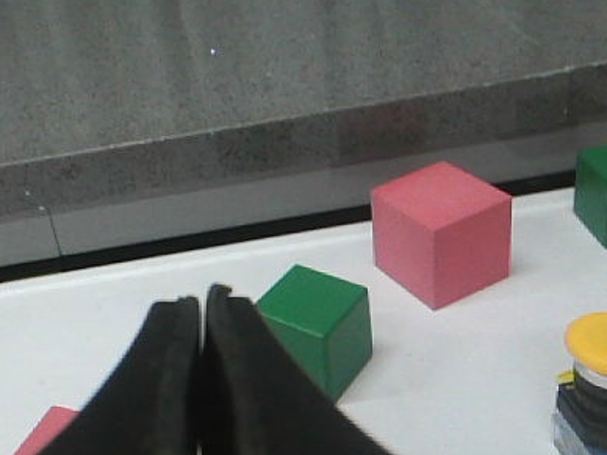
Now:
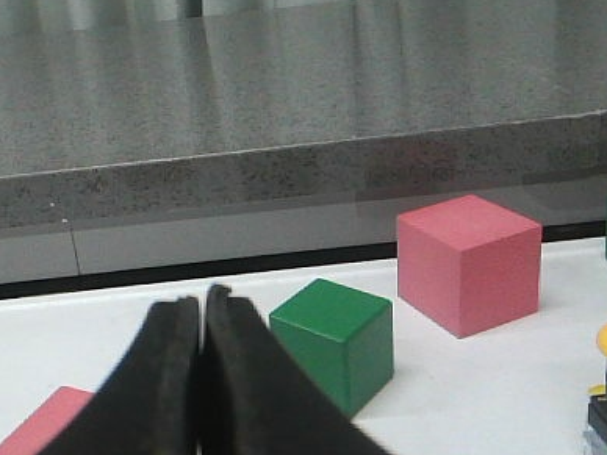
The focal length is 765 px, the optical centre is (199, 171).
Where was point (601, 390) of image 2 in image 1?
[569, 378]
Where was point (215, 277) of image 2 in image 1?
[194, 251]
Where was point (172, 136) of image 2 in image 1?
[143, 112]
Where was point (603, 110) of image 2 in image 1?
[571, 66]
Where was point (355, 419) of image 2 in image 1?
[339, 405]
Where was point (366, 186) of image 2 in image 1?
[340, 154]
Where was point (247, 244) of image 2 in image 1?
[225, 216]
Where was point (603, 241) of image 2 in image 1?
[571, 193]
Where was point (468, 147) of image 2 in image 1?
[440, 112]
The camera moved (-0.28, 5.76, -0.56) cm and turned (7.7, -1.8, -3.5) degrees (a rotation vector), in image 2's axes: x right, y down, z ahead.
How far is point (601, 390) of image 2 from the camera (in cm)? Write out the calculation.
Match in image 1: (569, 378)
Lens distortion: small
Without the rotation = (569, 378) rotated by (-7.7, 1.8, 3.5) degrees = (601, 523)
Shift in y = 523 − 390 = 133 px
Pixels from centre = 523 − 171 = 352 px
Depth = (focal length × move down − pixels from centre × move ahead) / shift = (765 × 5.76 − 352 × (-0.56)) / 133 = (4406.4 − (-197.12)) / 133 = 4603.52 / 133 = 34.6 cm
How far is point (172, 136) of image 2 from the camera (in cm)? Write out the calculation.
Match in image 1: (143, 112)
Lens distortion: small
Without the rotation = (143, 112) rotated by (-7.7, 1.8, 3.5) degrees = (168, 212)
Shift in y = 212 − 136 = 76 px
Pixels from centre = 212 − 171 = 41 px
Depth = (focal length × move down − pixels from centre × move ahead) / shift = (765 × 5.76 − 41 × (-0.56)) / 76 = (4406.4 − (-22.96)) / 76 = 4429.36 / 76 = 58.3 cm
